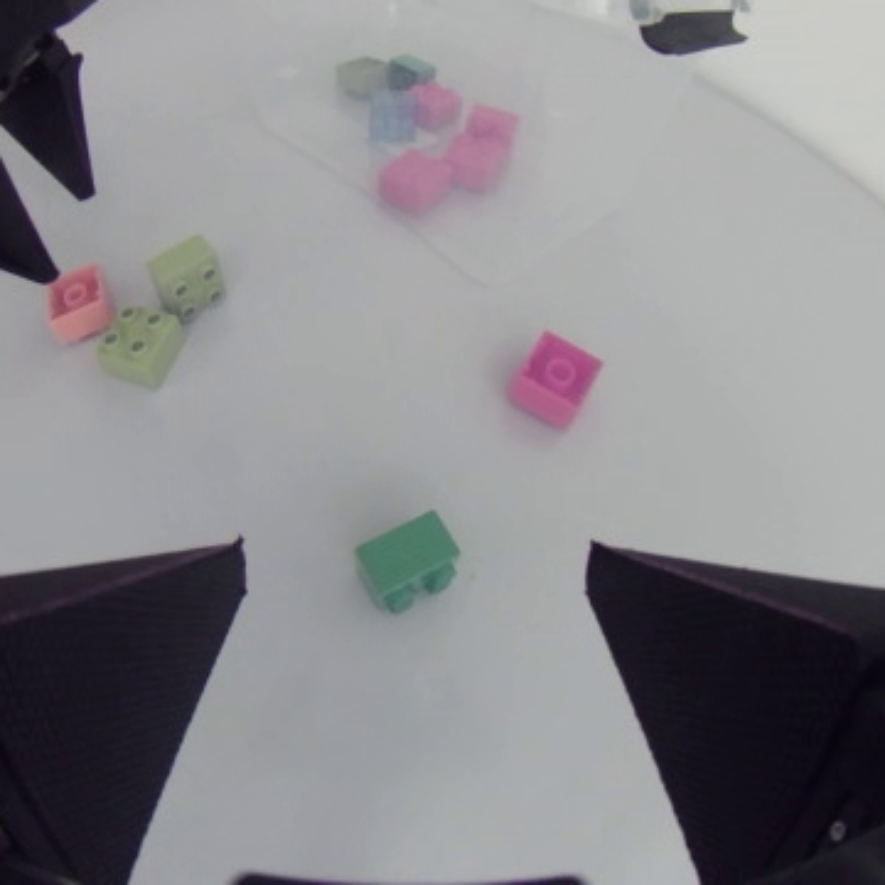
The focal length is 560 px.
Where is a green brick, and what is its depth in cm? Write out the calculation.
Position in the image: (411, 564)
Edges: (365, 586), (453, 542)
Apparent span = √((453 − 365)² + (586 − 542)²) = 98 px
Real span ≈ 3.3 cm
Distance = focal length × real span ÷ apparent span = 560 × 3.3 ÷ 98 = 18.9 cm
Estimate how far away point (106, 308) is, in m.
0.25
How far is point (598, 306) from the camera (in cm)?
29.3
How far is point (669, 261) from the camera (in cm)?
32.0
